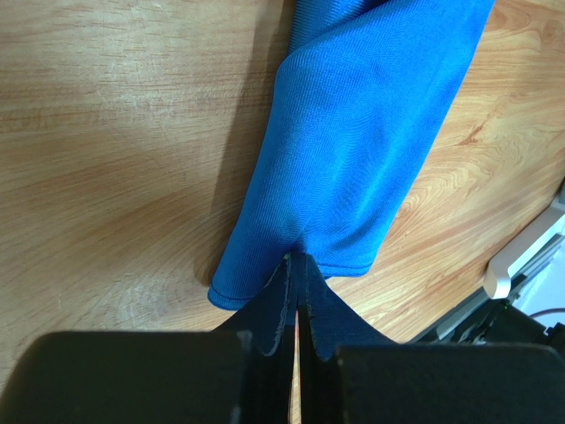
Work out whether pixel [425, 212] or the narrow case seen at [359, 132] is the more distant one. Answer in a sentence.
Between the narrow case seen at [359, 132] and pixel [425, 212], the one that lies farther from the camera is pixel [425, 212].

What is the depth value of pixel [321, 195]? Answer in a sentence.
Pixel [321, 195] has a depth from the camera of 13.3 centimetres.

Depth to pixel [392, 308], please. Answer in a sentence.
The distance from the camera to pixel [392, 308] comes out to 27.4 centimetres.

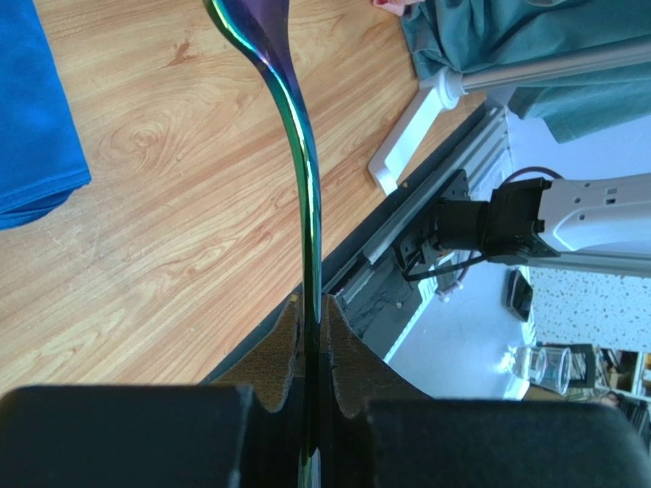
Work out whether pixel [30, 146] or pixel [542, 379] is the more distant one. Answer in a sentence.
Between pixel [542, 379] and pixel [30, 146], the one that lies farther from the camera is pixel [542, 379].

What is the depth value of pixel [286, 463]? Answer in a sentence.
Pixel [286, 463] has a depth from the camera of 5.5 centimetres.

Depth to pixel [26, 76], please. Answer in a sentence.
The distance from the camera to pixel [26, 76] comes out to 20.3 centimetres.

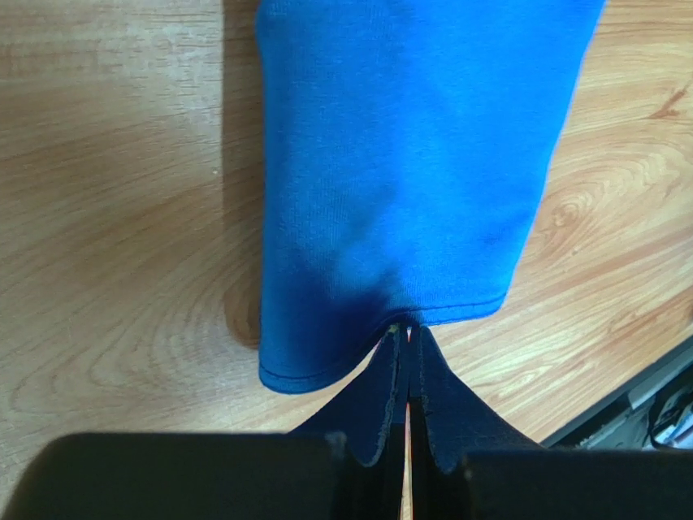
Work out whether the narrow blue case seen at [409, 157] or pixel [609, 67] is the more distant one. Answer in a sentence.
Between pixel [609, 67] and the narrow blue case seen at [409, 157], the one that lies farther from the camera is pixel [609, 67].

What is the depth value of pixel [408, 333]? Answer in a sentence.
Pixel [408, 333] has a depth from the camera of 13.6 centimetres.

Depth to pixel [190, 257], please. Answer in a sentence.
The distance from the camera to pixel [190, 257] comes out to 11.7 centimetres.

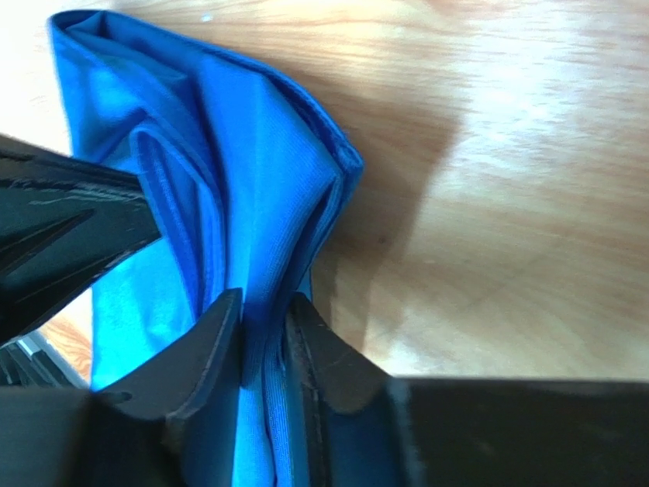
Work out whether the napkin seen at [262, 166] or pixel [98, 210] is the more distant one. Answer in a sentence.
Between pixel [98, 210] and the napkin seen at [262, 166], the one that lies farther from the camera is pixel [98, 210].

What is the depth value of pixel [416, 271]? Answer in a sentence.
Pixel [416, 271] has a depth from the camera of 13.6 centimetres.

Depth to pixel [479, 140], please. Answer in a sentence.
The distance from the camera to pixel [479, 140] comes out to 11.5 centimetres.

